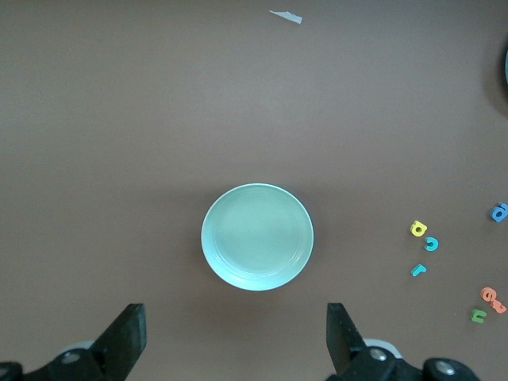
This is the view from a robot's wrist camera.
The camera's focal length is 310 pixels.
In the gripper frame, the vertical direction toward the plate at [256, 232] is down.
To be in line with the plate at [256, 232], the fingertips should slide 0.4 inches to the right.
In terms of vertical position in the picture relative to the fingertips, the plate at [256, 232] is further up.
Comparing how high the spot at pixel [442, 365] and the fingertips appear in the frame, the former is lower.
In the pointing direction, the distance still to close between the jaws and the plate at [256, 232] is 15.6 inches.
